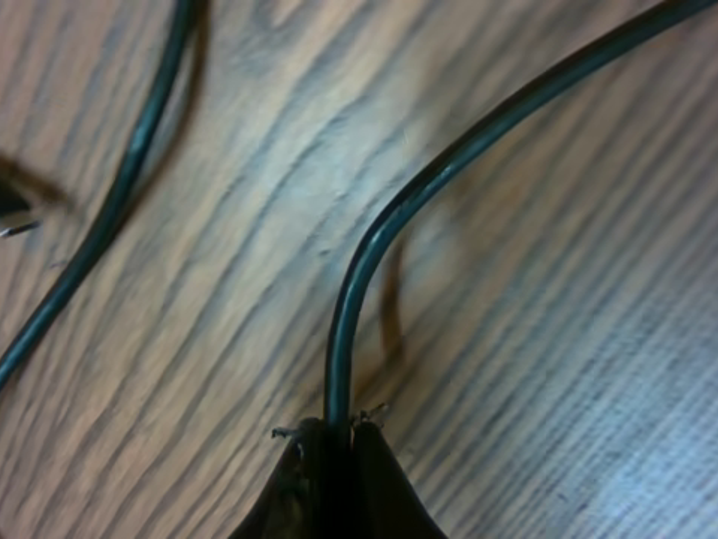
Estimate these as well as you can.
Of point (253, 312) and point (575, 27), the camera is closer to point (575, 27).
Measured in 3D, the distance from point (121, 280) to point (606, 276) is 0.116 m.
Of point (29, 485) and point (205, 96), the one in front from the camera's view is point (205, 96).
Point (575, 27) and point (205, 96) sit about 0.080 m from each other.
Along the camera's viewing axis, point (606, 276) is 0.105 m out.
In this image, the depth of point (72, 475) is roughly 0.139 m.
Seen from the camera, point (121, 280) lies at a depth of 0.124 m.
